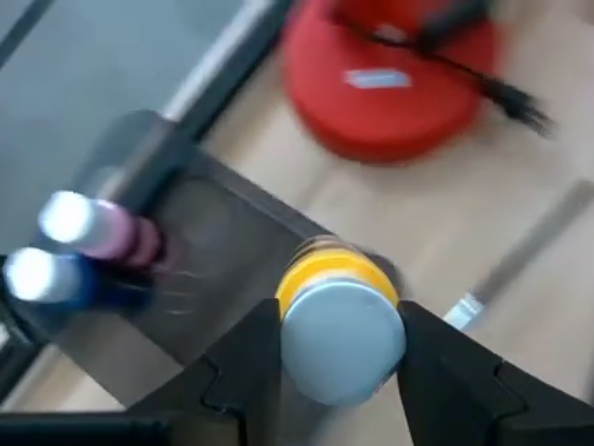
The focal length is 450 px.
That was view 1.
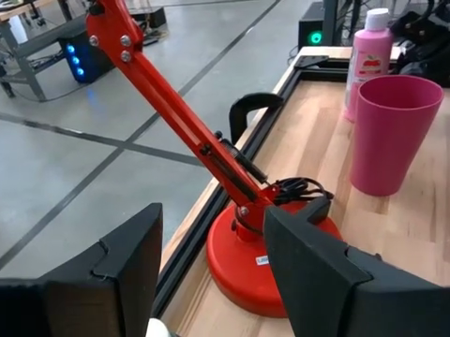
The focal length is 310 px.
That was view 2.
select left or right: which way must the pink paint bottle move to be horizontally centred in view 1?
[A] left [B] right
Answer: B
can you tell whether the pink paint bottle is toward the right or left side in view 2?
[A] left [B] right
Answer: B
